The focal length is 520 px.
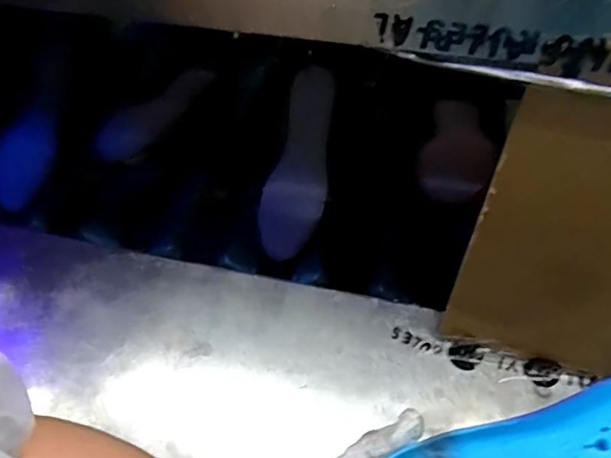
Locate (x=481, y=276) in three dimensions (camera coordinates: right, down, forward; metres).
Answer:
(0.154, 0.041, 0.450)

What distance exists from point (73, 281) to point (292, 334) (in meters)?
0.283

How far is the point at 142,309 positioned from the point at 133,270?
0.062 metres

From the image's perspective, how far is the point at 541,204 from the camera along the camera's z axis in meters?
0.374

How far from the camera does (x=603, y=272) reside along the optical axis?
0.399 metres

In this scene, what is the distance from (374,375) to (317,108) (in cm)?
39.0

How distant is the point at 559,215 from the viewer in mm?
378

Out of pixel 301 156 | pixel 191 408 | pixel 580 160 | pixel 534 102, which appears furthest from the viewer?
pixel 301 156

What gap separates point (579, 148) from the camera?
32.5cm

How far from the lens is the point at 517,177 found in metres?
0.359

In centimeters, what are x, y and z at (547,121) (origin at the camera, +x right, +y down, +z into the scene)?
(14.8, -6.6, 31.1)

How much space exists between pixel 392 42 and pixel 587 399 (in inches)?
9.05

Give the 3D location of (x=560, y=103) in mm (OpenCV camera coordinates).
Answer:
(149, -73, 297)

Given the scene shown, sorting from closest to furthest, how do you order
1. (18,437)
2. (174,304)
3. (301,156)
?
(18,437) → (174,304) → (301,156)

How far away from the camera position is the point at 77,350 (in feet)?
1.890

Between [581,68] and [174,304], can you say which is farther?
[174,304]

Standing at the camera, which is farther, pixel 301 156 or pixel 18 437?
pixel 301 156

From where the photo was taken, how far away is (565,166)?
0.342 meters

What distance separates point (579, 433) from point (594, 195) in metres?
0.160

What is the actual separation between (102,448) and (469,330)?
344 millimetres

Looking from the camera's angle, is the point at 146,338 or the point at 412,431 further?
the point at 146,338

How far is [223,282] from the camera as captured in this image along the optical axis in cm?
62.4

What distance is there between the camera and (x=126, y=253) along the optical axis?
0.656 m
